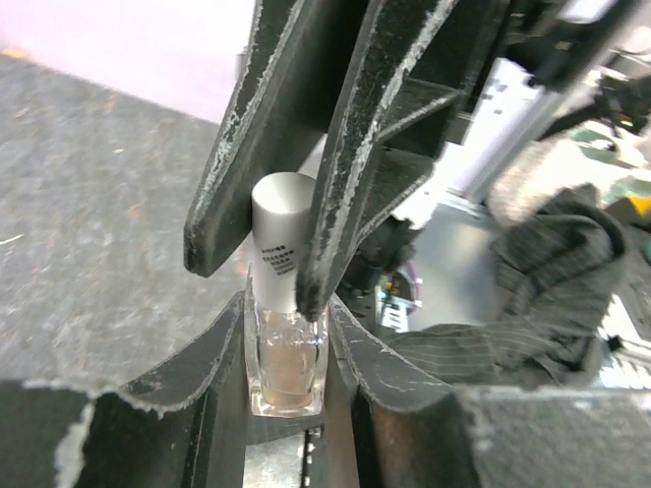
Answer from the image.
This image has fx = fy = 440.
<question>Tell me which of point 220,155 and point 53,27 sits nearer to the lens. Return JSON.</question>
<answer>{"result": "point 220,155"}</answer>
<question>Does point 24,304 fall at a range of less than 80 cm from the camera? Return JSON.</question>
<answer>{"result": true}</answer>
<question>I need to know: is point 90,296 nearer the camera than point 31,97 is? Return JSON.</question>
<answer>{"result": true}</answer>
<question>Identify whichever of point 487,285 and point 368,406 lies farther from the camera. Return JSON.</question>
<answer>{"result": "point 487,285"}</answer>
<question>Work out how far point 53,27 is from point 31,97. Answer in cm. Return JSON.</question>
<answer>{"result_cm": 14.4}</answer>
